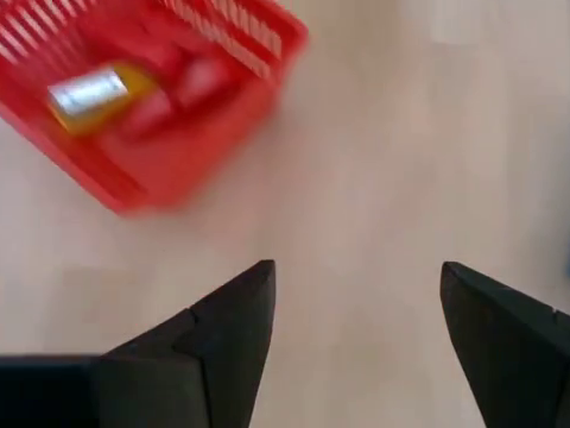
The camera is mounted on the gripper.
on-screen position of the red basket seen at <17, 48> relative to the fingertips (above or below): Above
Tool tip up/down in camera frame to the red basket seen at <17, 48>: Up
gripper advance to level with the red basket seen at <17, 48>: 12.9 cm
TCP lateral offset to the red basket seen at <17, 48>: Left by 17.8 cm
